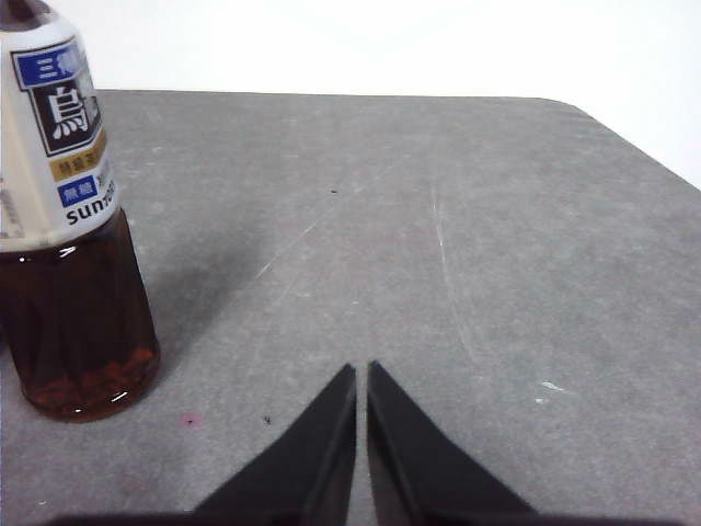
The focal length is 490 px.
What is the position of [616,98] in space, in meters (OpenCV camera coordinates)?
(0.380, -0.242, 0.736)

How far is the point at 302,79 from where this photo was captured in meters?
0.663

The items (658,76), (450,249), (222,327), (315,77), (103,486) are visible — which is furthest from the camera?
(658,76)

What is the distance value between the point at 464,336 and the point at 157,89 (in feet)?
1.775

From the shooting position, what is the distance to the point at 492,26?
25.86 inches

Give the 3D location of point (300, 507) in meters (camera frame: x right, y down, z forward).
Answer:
(-0.008, 0.033, 0.067)

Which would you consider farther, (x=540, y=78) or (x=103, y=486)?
(x=540, y=78)

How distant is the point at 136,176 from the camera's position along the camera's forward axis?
44.2 cm

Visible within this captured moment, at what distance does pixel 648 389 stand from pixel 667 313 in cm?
8.3

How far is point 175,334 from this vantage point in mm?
288

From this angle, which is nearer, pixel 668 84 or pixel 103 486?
pixel 103 486

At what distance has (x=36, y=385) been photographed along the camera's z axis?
0.686ft

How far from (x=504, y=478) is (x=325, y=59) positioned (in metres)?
0.571

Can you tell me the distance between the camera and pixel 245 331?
29.5 centimetres

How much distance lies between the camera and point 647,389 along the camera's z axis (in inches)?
11.07

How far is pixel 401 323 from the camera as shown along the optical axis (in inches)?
12.24

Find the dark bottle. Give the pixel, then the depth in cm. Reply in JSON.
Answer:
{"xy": [68, 230], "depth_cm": 17.2}

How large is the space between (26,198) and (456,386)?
8.48 inches
